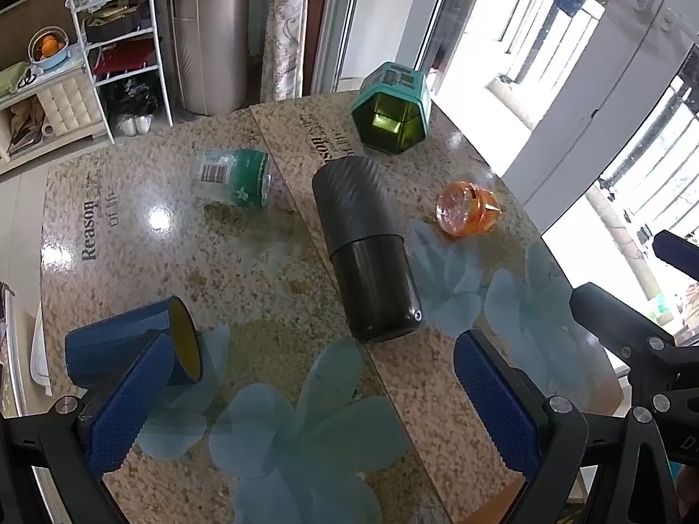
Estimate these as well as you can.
If the arm reached for the image centre instead of the orange jar located at (x=469, y=209), which way would it be off from the orange jar located at (x=469, y=209), right or left?
1) left
2) right
1

Along the image's horizontal, which way should someone push the orange jar located at (x=469, y=209) to move it toward the black flask located at (x=358, y=219), left or right?
1) right
2) left
2

If the arm slides the blue cup located at (x=98, y=348) to the right in the image, does that move it toward or away from the black flask located at (x=358, y=219)?
1) away from
2) toward
2

Of the two upright gridlines in a rule-of-thirds overlay, which one, right or left, is closer to the blue cup located at (x=98, y=348)?
1) left
2) right
1

If the picture were mirrored top-to-bottom, would the blue cup located at (x=98, y=348) then sit nearer the bottom edge than the orange jar located at (x=469, y=209)?
1) yes
2) no
2

